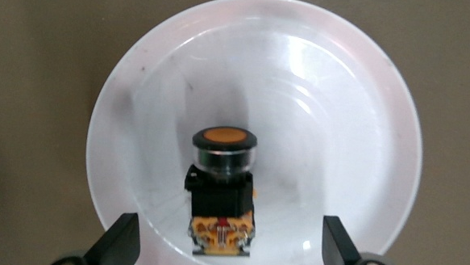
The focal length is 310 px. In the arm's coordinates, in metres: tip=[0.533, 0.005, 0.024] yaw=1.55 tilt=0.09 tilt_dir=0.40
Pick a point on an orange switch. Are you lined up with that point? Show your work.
Orange switch: at (223, 186)
Going straight down, the gripper lands at: (233, 223)
Gap right in the image ≈ -0.004 m
Gap up in the image ≈ 0.021 m
Image right, in the arm's axes = (cos(yaw), sin(yaw)) = (cos(1.55), sin(1.55)) = (0.021, 1.000)
Image up, in the arm's axes = (-sin(yaw), cos(yaw)) = (-1.000, 0.021)
Move = gap right × image right + gap up × image up = -0.004 × (0.021, 1.000) + 0.021 × (-1.000, 0.021) = (-0.021, -0.004) m
Target = tip + move = (0.533, 0.005) + (-0.021, -0.004) = (0.512, 0.001) m
Length of the move = √((-0.021)² + (-0.004)²) = 0.021 m
Lined up (within 0.02 m)? 0.021 ≥ 0.02, so no
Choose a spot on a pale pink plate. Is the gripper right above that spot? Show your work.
Pale pink plate: at (357, 75)
Going straight down, the gripper lands at: (233, 223)
Gap right in the image ≈ 0.068 m
Gap up in the image ≈ 0.074 m
Image right, in the arm's axes = (cos(yaw), sin(yaw)) = (cos(1.55), sin(1.55)) = (0.021, 1.000)
Image up, in the arm's axes = (-sin(yaw), cos(yaw)) = (-1.000, 0.021)
Move = gap right × image right + gap up × image up = 0.068 × (0.021, 1.000) + 0.074 × (-1.000, 0.021) = (-0.073, 0.070) m
Target = tip + move = (0.533, 0.005) + (-0.073, 0.070) = (0.460, 0.075) m
Length of the move = √((-0.073)² + 0.070²) = 0.101 m
Lined up (within 0.02 m)? 0.101 ≥ 0.02, so no
